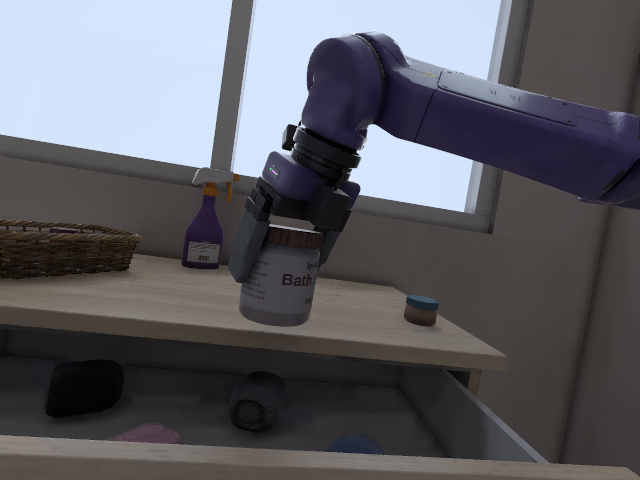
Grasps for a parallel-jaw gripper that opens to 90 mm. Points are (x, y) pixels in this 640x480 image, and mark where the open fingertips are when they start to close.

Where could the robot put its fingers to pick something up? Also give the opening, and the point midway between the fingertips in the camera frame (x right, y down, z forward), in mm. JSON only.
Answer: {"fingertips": [[39, 397], [123, 393]], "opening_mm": 90, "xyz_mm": [-303, 199, 430]}

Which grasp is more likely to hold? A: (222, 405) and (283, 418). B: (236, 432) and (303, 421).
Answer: A

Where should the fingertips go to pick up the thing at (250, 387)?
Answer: [[227, 398], [289, 410]]

